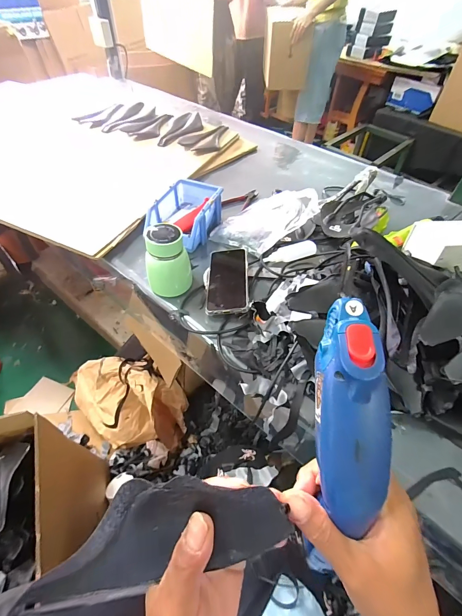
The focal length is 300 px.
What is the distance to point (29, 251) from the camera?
1.724m

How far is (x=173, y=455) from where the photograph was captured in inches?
40.73

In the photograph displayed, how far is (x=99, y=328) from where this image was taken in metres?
1.419

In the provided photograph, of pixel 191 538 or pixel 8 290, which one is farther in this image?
pixel 8 290

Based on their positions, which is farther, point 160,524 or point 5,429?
point 5,429

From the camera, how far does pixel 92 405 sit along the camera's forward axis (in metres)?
1.157

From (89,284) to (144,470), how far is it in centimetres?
88.7

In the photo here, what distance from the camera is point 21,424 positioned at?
2.388 ft

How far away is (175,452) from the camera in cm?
103.6

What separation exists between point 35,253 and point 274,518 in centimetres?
199.9

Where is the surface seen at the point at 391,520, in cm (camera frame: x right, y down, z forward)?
(9.6, 12.7, 18.0)

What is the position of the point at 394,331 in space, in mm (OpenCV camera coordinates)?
(227, 33, 419)

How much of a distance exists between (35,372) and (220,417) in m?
0.983

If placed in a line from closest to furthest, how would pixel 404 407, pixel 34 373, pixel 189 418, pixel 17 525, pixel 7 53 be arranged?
pixel 404 407
pixel 17 525
pixel 189 418
pixel 34 373
pixel 7 53

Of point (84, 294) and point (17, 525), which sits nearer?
point (17, 525)

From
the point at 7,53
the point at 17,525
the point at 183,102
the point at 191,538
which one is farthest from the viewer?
the point at 7,53

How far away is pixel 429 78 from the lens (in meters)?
2.113

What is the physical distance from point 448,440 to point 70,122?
1357 mm

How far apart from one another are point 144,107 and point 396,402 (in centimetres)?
127.2

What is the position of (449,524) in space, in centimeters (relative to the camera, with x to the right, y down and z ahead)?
(26.9, 26.6, 37.1)

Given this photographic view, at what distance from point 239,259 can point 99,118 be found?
87.7cm

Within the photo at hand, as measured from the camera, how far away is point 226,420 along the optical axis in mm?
1023

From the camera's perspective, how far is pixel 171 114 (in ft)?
3.592
